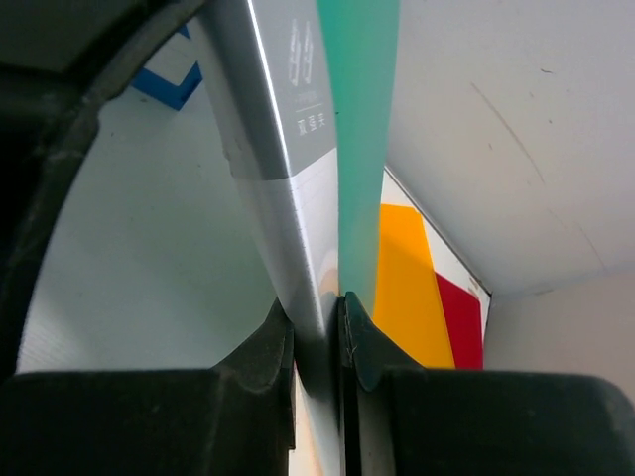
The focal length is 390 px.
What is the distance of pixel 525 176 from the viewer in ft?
1.773

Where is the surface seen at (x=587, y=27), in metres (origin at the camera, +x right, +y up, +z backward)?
(0.278, 0.224, -0.405)

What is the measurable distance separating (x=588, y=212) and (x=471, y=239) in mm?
167

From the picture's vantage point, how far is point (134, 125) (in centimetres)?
31.9

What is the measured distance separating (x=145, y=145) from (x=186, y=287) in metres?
0.122

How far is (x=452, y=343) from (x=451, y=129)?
290 mm

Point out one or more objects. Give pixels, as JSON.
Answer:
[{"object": "file", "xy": [359, 119]}]

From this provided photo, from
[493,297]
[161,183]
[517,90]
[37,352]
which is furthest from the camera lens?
[493,297]

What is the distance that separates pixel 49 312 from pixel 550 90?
1.772 ft

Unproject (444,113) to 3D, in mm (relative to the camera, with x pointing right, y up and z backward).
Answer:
(162, 170, -518)

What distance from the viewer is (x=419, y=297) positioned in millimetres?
498

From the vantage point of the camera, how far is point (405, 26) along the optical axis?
463 millimetres

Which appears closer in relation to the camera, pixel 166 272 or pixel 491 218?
pixel 166 272

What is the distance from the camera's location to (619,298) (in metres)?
0.572

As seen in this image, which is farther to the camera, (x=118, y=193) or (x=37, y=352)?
(x=118, y=193)

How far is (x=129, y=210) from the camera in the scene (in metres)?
0.297

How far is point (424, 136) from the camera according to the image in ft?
1.802

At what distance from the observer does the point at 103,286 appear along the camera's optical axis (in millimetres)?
271
